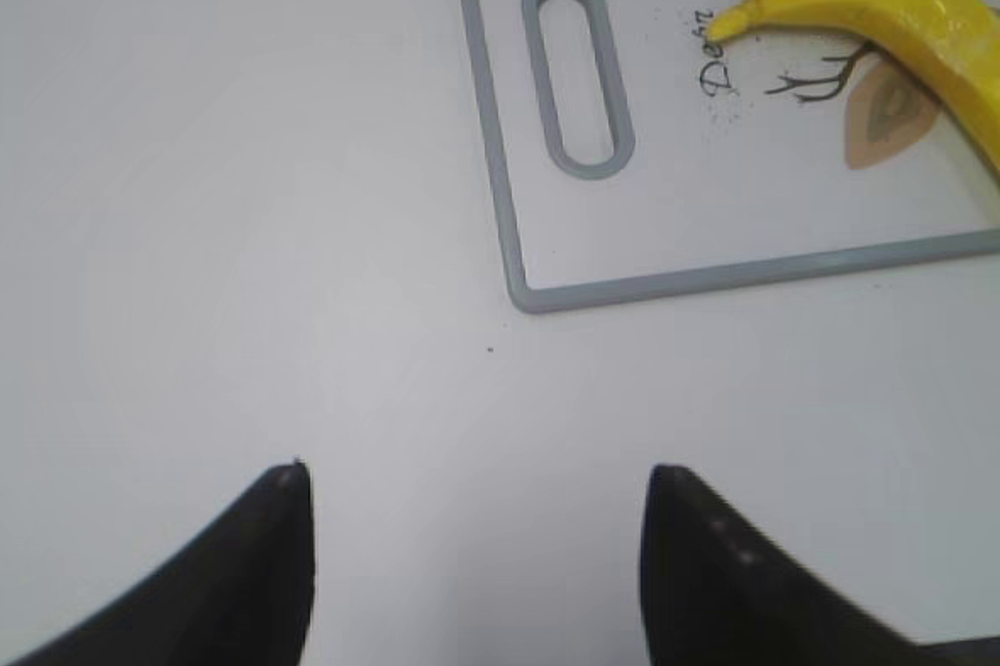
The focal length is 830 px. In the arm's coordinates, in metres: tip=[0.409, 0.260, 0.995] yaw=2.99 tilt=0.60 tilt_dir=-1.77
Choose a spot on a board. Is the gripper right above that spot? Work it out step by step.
Board: pixel (697, 282)
Where the gripper would land: (448, 518)
Error right in the picture ≈ 0.105 m
Error up in the picture ≈ 0.100 m
Picture right, in the arm's axes = (cos(yaw), sin(yaw)) = (cos(2.99), sin(2.99)) = (-0.989, 0.151)
Picture up, in the arm's axes = (-sin(yaw), cos(yaw)) = (-0.151, -0.989)
Move = error right · picture right + error up · picture up = 0.105 · (-0.989, 0.151) + 0.100 · (-0.151, -0.989) = (-0.119, -0.083) m
Goal = tip + move = (0.409, 0.260) + (-0.119, -0.083) = (0.290, 0.177) m
Distance to move = √((-0.119)² + (-0.083)²) = 0.145 m
Lined up (within 0.02 m)? 0.145 ≥ 0.02, so no
